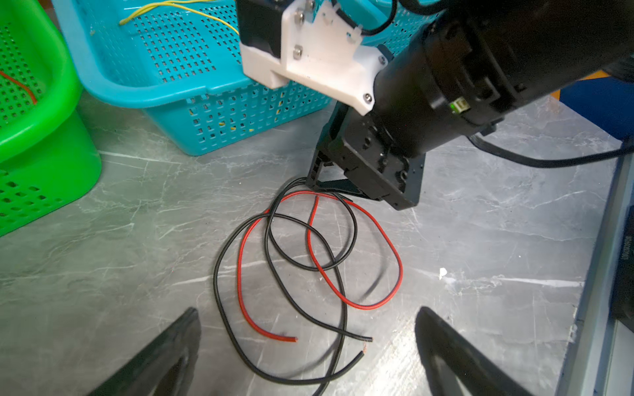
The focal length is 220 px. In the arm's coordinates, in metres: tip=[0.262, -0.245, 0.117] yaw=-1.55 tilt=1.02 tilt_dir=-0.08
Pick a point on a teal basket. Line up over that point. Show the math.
Teal basket: pixel (163, 65)
Spot straight below the gripper: (289, 327)
Error right in the image ~ -0.181 m
Error up in the image ~ 0.283 m
Image right, in the arm's axes = (cos(yaw), sin(yaw)) = (cos(-1.55), sin(-1.55)) = (0.021, -1.000)
Image up, in the arm's axes = (-sin(yaw), cos(yaw)) = (1.000, 0.021)
Move = error right * image right + error up * image up = -0.181 * (0.021, -1.000) + 0.283 * (1.000, 0.021) = (0.279, 0.187) m
Target = tip + move = (0.262, -0.245) + (0.279, 0.187) = (0.541, -0.058) m
Length of the move = sqrt(0.279**2 + 0.187**2) = 0.336 m
Lined up to begin with (within 0.02 m)? 0.336 >= 0.02, so no
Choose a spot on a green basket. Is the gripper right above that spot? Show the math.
Green basket: pixel (49, 155)
Spot straight below the gripper: (289, 327)
Error right in the image ~ -0.172 m
Error up in the image ~ 0.092 m
Image right, in the arm's axes = (cos(yaw), sin(yaw)) = (cos(-1.55), sin(-1.55)) = (0.021, -1.000)
Image up, in the arm's axes = (-sin(yaw), cos(yaw)) = (1.000, 0.021)
Move = error right * image right + error up * image up = -0.172 * (0.021, -1.000) + 0.092 * (1.000, 0.021) = (0.088, 0.174) m
Target = tip + move = (0.262, -0.245) + (0.088, 0.174) = (0.350, -0.071) m
Length of the move = sqrt(0.088**2 + 0.174**2) = 0.195 m
Lined up (within 0.02 m)? 0.195 >= 0.02, so no
